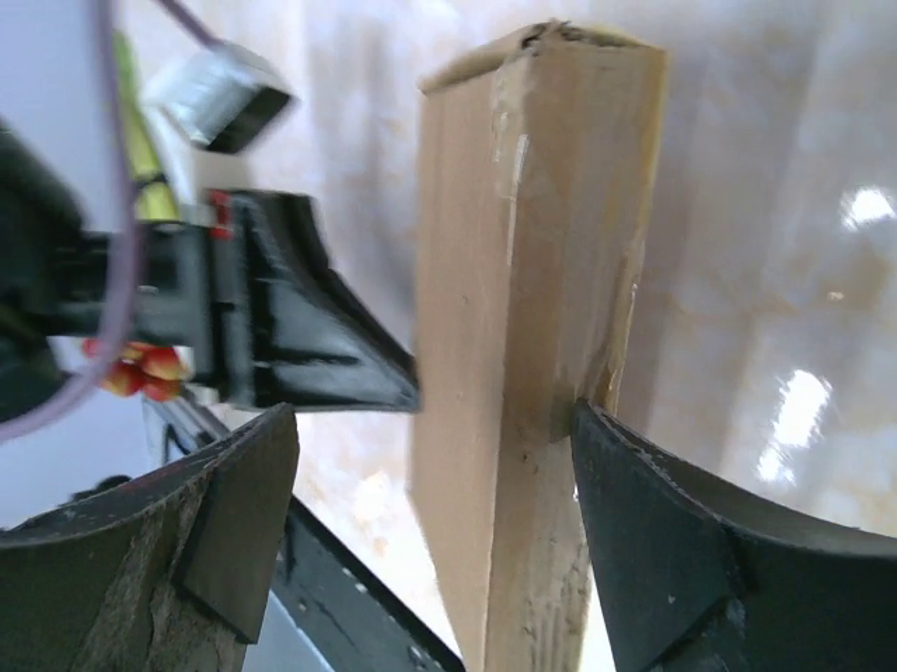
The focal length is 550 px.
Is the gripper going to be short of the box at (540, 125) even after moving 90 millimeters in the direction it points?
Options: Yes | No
No
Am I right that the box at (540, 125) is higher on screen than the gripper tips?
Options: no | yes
yes
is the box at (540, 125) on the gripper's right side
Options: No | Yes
Yes
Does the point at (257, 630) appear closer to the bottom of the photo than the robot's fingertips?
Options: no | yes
yes
